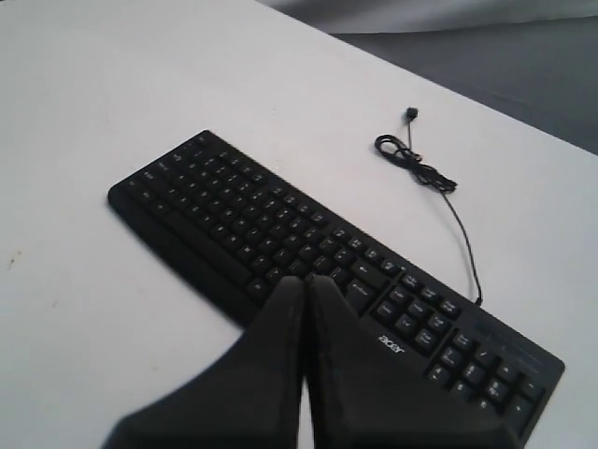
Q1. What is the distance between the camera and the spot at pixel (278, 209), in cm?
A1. 47 cm

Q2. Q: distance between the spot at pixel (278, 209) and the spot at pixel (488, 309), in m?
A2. 0.22 m

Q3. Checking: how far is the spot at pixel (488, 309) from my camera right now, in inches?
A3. 17 in

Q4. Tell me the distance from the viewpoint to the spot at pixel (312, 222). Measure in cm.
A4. 46 cm

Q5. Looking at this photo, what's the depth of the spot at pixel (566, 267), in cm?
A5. 46 cm

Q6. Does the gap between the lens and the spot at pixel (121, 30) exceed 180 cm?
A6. No

